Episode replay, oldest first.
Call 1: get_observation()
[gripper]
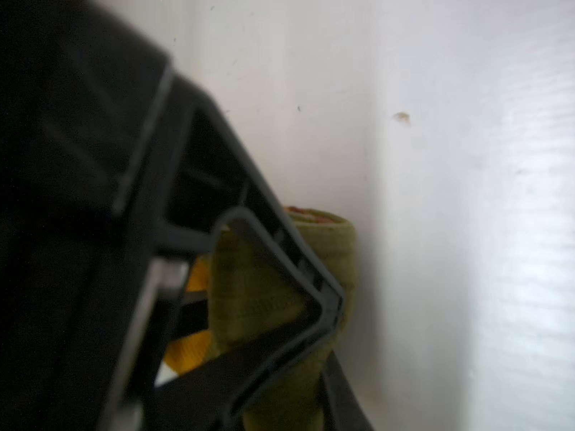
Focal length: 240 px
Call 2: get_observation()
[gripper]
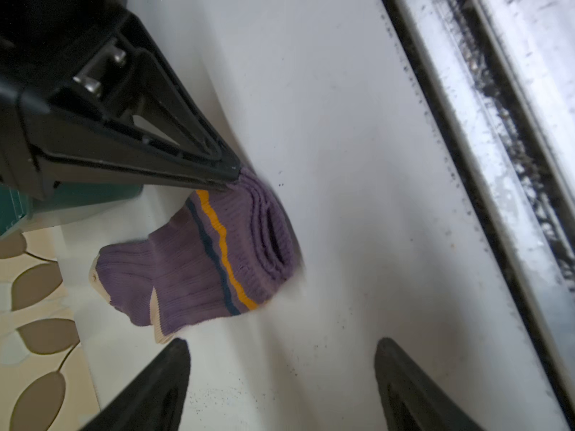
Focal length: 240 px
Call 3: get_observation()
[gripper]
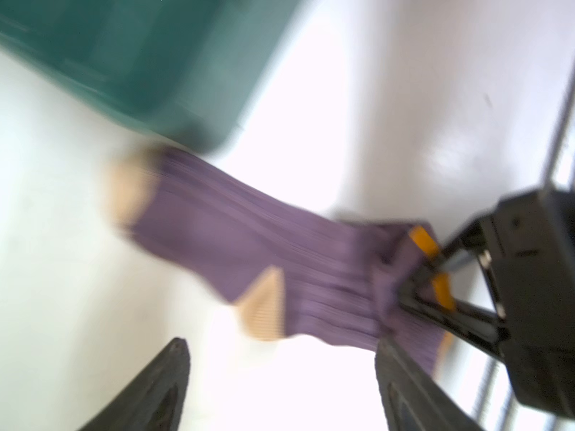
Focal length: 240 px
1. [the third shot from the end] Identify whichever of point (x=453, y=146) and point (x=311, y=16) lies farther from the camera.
Point (x=311, y=16).
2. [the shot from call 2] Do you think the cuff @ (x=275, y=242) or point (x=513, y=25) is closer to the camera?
Point (x=513, y=25).
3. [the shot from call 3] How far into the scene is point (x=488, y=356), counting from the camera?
Around 0.176 meters.
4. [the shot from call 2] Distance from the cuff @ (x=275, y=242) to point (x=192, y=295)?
Around 0.105 meters.
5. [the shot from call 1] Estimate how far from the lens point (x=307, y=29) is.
Around 0.105 meters.
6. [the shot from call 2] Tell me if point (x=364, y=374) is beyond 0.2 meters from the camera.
No.
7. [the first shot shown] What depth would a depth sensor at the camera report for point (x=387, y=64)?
Around 0.090 meters.
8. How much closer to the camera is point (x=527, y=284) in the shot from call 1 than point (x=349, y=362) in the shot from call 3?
0.107 meters.
